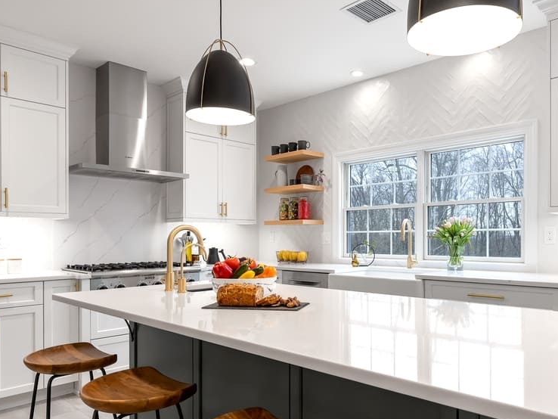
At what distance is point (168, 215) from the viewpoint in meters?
4.80

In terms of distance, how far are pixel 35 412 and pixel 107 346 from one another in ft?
2.17

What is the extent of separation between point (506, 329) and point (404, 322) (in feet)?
1.01

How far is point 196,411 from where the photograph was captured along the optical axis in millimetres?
2102

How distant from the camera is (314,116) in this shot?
504 centimetres

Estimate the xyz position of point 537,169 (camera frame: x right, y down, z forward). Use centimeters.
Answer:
(191, -29, 342)

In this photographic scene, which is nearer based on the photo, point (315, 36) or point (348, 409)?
point (348, 409)

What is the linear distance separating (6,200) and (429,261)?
3396 mm

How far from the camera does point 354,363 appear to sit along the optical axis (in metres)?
1.03

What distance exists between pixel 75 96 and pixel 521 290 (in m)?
3.90

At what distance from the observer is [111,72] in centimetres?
422

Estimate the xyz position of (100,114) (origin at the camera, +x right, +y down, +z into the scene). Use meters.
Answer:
(-1.59, -0.84, 4.29)

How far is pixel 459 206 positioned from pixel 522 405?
3463 millimetres

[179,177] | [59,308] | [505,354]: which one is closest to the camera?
[505,354]

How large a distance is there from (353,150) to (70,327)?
2950 mm

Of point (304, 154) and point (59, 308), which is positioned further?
point (304, 154)

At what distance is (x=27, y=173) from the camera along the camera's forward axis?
3631 millimetres

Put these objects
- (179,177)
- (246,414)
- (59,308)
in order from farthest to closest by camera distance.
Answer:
(179,177)
(59,308)
(246,414)

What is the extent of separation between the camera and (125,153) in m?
4.24

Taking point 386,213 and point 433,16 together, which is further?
point 386,213

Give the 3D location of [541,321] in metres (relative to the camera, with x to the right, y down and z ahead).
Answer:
(0.89, 0.38, 1.54)

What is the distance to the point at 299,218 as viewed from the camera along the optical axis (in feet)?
16.2

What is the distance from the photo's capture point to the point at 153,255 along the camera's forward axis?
15.5ft
